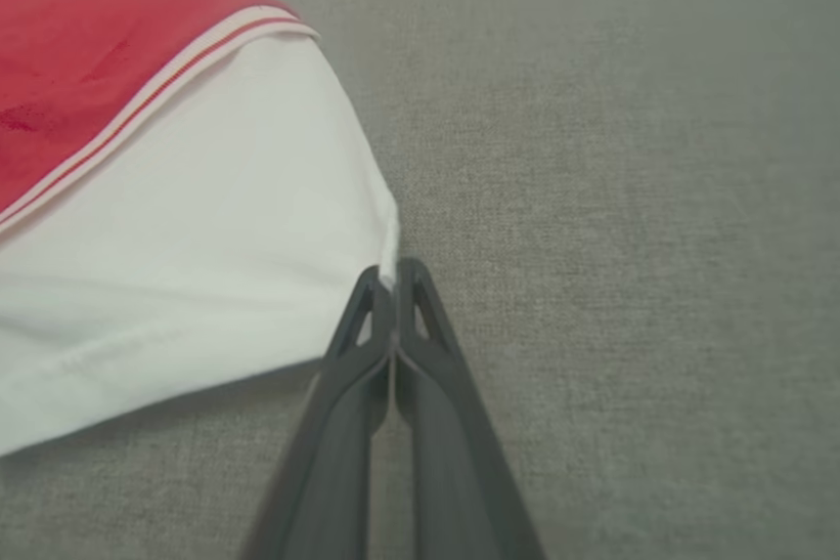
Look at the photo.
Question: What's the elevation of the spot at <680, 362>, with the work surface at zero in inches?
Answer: 0.0 inches

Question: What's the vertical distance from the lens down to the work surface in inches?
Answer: 4.5 inches

